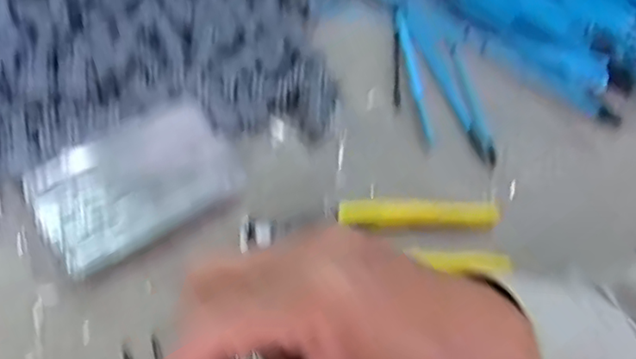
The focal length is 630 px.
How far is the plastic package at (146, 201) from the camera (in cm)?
41.4
